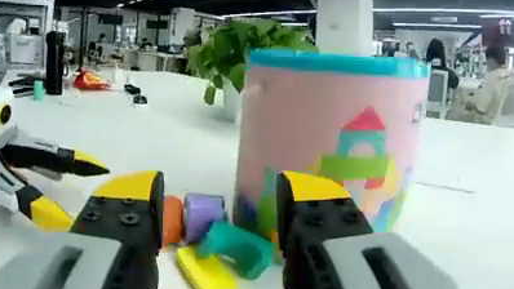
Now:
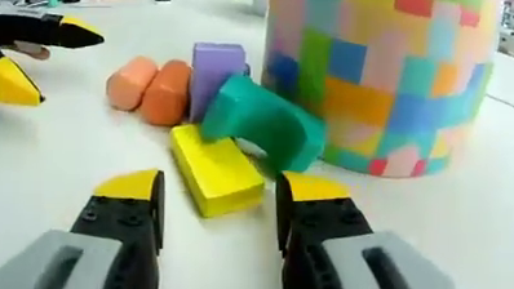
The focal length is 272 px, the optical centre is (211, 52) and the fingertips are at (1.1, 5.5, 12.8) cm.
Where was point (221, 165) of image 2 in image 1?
[210, 273]
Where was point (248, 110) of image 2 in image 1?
[225, 243]
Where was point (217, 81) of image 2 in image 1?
[204, 222]
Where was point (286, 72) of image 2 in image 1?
[249, 214]
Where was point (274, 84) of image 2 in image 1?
[241, 220]
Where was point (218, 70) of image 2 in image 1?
[206, 218]
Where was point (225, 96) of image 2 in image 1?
[210, 235]
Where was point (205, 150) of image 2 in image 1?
[200, 263]
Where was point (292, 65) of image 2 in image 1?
[253, 211]
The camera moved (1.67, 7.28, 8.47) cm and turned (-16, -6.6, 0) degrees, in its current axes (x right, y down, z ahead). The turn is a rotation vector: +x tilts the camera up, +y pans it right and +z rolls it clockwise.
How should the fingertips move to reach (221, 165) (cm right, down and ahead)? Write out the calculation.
In image 1: (210, 273)
Lens distortion: large, but it has little effect on this depth
Without the rotation = (210, 273) rotated by (16, 6.6, 0) degrees = (239, 169)
Disparity in x = 239 - 221 = 18 px
Pixels from centre = 239 - 211 = 28 px
Depth = (focal length · move right - pixels from centre · move ahead) / disparity = (272 · 1.67 - 28 · 8.47) / 18 = (454.24 - 237.16) / 18 = 217.08 / 18 = 12.1 cm
Right of the camera ≈ 0.4 cm
Down from the camera ≈ 5.3 cm
From the fingertips = (right, down, depth) - fingertips = (0.4, 5.3, 12.1) - (1.1, 5.5, 12.8) = (-0.7, -0.2, -0.7) cm
Between the fingers? yes
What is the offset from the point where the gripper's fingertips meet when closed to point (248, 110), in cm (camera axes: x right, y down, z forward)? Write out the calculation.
In image 1: (225, 243)
Lens distortion: too large to triangulate
Estimated depth ≈ 13.5 cm
Right of the camera = (x - centre x) · depth / focal length = (248 - 211) · 13.5 / 272 = 1.8 cm
Down from the camera = (y - centre y) · depth / focal length = (110 - 52) · 13.5 / 272 = 2.9 cm
From the fingertips = (right, down, depth) - fingertips = (1.8, 2.9, 13.5) - (1.1, 5.5, 12.8) = (0.7, -2.6, 0.7) cm
Between the fingers? no
